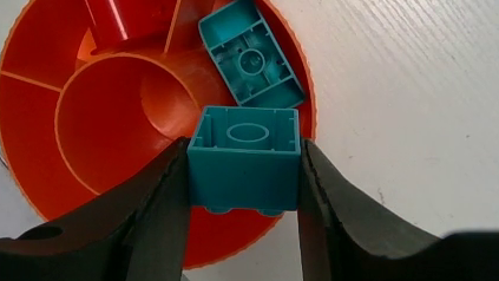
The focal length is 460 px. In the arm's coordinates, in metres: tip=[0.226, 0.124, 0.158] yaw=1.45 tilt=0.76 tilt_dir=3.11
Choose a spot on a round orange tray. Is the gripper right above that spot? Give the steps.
Round orange tray: at (106, 77)
Where the gripper would land: (246, 147)
Gap right in the image: about -0.073 m
Gap up in the image: about 0.016 m
Image right, in the arm's axes = (cos(yaw), sin(yaw)) = (cos(1.45), sin(1.45)) = (0.121, 0.993)
Image up, in the arm's axes = (-sin(yaw), cos(yaw)) = (-0.993, 0.121)
Move = gap right * image right + gap up * image up = -0.073 * (0.121, 0.993) + 0.016 * (-0.993, 0.121) = (-0.025, -0.071) m
New position = tip + move = (0.226, 0.124) + (-0.025, -0.071) = (0.201, 0.053) m
Distance to move = sqrt((-0.025)^2 + (-0.071)^2) = 0.075 m
Lined up (within 0.02 m)? 0.075 >= 0.02, so no
